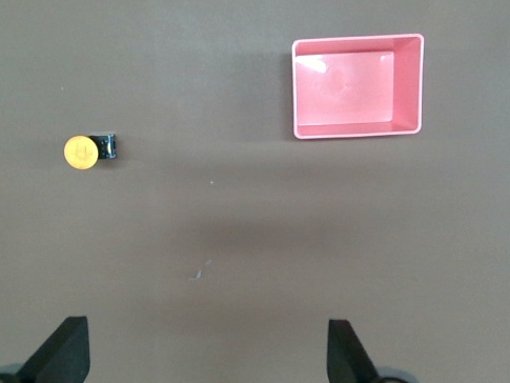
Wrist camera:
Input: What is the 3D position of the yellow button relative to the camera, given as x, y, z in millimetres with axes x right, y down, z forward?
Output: -180, -33, 464
